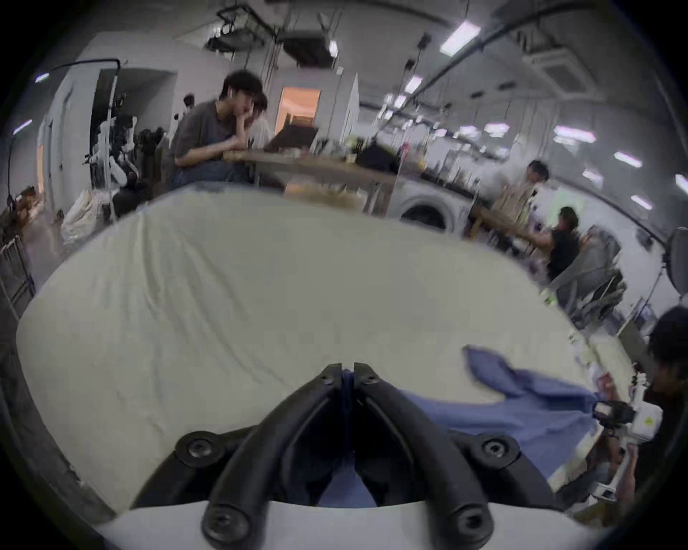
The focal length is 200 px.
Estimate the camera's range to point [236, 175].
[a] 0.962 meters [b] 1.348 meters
[a]
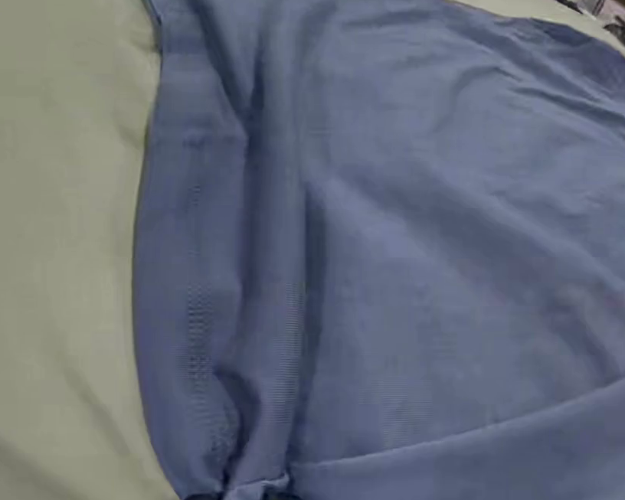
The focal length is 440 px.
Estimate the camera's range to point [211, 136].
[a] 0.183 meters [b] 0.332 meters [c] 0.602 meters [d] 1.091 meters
[a]
